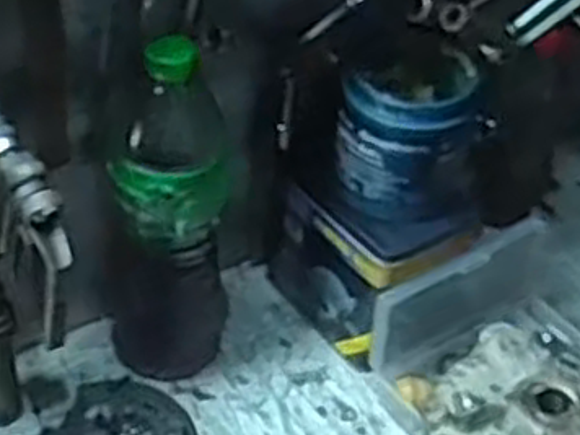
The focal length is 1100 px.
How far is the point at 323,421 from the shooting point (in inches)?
31.45

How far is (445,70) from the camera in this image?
78.0cm

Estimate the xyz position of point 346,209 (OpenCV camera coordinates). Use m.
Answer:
(0.038, -0.006, 0.773)

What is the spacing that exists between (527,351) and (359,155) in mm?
167

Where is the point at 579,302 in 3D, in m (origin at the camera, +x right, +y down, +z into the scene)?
(0.230, 0.067, 0.913)

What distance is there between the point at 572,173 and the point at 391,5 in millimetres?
341

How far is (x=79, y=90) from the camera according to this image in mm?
671

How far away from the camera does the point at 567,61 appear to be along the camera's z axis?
87.1cm

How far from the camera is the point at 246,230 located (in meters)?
0.88

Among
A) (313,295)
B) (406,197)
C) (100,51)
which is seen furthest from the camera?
(313,295)

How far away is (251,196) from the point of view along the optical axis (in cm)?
84.8

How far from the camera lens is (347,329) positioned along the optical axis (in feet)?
2.70

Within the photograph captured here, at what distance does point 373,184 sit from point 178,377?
202 mm

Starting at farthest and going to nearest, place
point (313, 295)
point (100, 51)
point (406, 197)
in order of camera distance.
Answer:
point (313, 295) > point (406, 197) > point (100, 51)

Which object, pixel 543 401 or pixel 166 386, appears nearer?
pixel 543 401

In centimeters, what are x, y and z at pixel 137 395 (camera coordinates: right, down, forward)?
(-10.8, 12.6, 78.2)

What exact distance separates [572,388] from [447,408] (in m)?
0.07

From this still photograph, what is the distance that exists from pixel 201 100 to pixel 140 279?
16.1 cm

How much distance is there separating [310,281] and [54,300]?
0.29 meters

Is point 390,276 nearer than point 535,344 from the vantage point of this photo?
No

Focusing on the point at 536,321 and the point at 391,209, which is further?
the point at 536,321

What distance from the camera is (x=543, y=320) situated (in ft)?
2.87

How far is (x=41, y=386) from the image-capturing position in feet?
2.62
